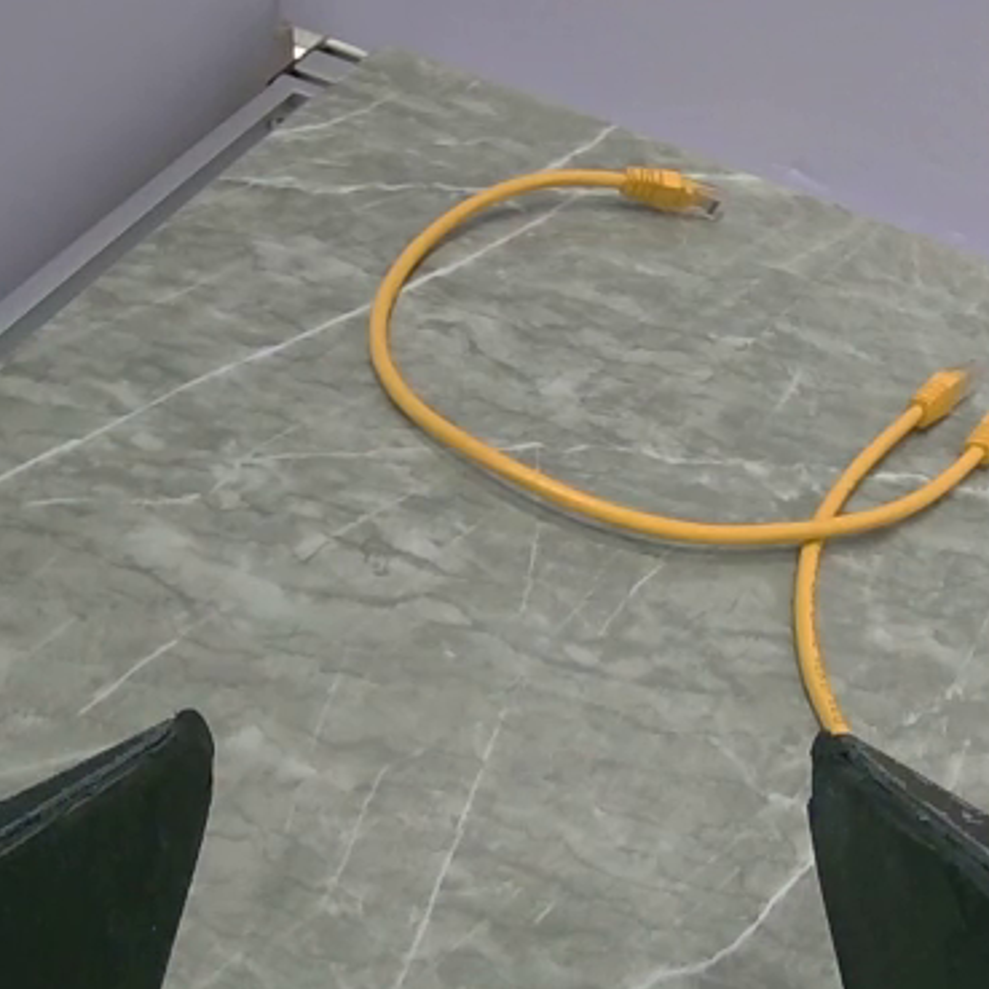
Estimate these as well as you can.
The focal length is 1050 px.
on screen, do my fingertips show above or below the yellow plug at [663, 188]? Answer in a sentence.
In the 2D image, the fingertips are below the yellow plug at [663, 188].
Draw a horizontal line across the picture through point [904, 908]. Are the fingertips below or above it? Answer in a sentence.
The fingertips appear above point [904, 908] in the picture.
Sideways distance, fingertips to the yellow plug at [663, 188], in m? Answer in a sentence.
Measured sideways from the fingers, the position of the yellow plug at [663, 188] is 0.048 m to the right.
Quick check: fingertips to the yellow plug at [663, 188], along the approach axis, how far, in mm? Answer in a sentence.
The approach-axis offset between the TCP and the yellow plug at [663, 188] is 320 mm.
